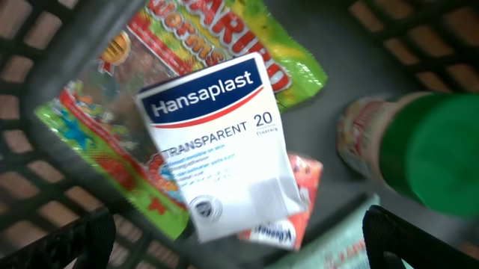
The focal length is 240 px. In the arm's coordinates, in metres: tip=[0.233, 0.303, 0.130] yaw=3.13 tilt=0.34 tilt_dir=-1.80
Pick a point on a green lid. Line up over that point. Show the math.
Green lid: at (429, 145)
Spot straight below the gripper: (231, 176)
Offset right in the image ≈ 0.101 m
Offset up in the image ≈ 0.025 m
Image right, in the arm's axes = (cos(yaw), sin(yaw)) = (cos(3.13), sin(3.13)) = (-1.000, 0.012)
Image up, in the arm's axes = (-sin(yaw), cos(yaw)) = (-0.012, -1.000)
Move = offset right × image right + offset up × image up = 0.101 × (-1.000, 0.012) + 0.025 × (-0.012, -1.000) = (-0.101, -0.024) m
Target = tip + move = (0.233, 0.303) + (-0.101, -0.024) = (0.132, 0.279) m
Length of the move = √((-0.101)² + (-0.024)²) = 0.104 m
Lined up before moving (within 0.02 m)? 0.104 ≥ 0.02, so no
